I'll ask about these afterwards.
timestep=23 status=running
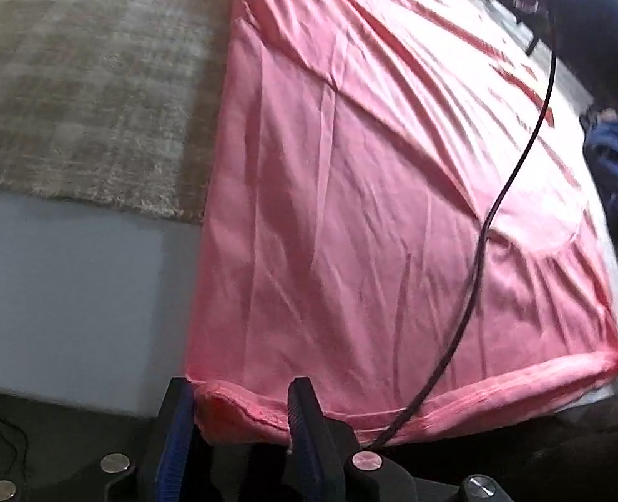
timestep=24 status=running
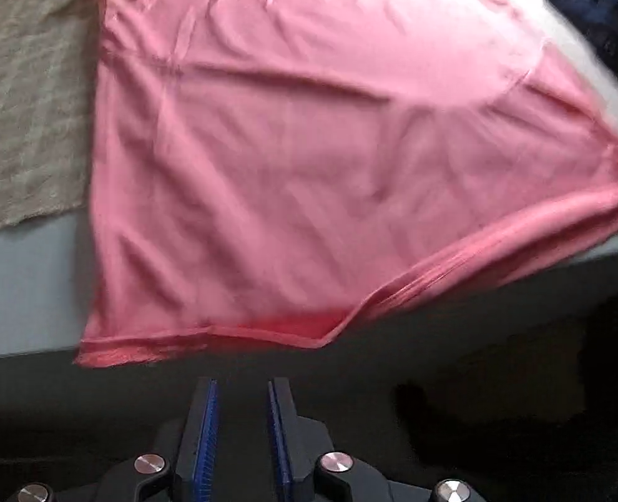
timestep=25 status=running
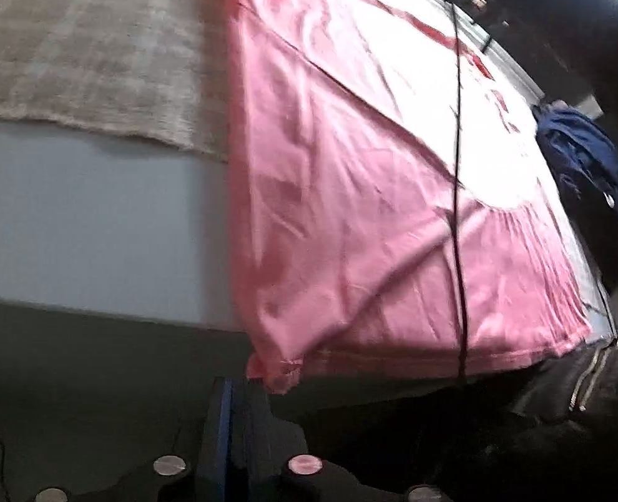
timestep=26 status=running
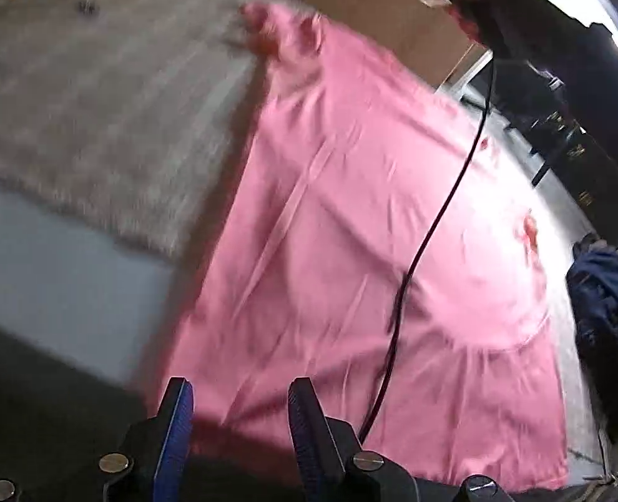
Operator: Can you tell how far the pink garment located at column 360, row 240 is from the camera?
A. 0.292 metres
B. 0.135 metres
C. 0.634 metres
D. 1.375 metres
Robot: A
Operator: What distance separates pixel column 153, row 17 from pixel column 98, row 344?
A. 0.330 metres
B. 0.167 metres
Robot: A
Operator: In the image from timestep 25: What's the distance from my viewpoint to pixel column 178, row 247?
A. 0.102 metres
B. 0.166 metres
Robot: B
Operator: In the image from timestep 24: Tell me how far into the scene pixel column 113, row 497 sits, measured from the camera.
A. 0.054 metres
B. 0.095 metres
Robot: A
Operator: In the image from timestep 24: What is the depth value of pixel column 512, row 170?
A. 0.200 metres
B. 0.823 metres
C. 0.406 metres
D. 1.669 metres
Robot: A
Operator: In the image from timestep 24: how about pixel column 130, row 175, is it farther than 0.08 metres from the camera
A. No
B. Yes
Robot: B
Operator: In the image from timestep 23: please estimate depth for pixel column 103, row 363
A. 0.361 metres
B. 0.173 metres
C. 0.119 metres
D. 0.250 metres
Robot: C
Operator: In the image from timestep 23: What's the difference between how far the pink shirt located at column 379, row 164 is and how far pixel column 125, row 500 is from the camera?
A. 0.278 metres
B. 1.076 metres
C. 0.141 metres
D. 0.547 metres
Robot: C
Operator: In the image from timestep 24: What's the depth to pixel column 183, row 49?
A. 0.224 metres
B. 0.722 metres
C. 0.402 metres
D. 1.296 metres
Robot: A
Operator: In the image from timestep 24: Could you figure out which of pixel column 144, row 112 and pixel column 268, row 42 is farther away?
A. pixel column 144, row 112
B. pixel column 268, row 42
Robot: B
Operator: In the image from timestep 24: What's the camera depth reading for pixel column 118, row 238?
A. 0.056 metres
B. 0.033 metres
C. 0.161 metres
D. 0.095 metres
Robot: C
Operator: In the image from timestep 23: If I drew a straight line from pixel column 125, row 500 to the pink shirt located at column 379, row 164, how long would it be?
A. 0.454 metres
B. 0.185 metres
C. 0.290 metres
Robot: B
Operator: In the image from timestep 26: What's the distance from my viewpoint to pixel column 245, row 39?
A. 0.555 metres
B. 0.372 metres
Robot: B
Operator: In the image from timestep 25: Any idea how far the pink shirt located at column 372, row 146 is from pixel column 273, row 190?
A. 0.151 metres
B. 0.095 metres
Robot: B
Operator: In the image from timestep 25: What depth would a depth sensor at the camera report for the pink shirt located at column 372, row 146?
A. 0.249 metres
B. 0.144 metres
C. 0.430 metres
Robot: A
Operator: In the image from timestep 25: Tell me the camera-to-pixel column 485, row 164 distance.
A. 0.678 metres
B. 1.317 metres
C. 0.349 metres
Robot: C
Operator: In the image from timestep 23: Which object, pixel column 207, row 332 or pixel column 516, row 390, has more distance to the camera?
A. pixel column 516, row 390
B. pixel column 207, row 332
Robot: A
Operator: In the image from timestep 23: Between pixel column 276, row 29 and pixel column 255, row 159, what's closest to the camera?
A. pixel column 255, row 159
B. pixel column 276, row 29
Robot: A
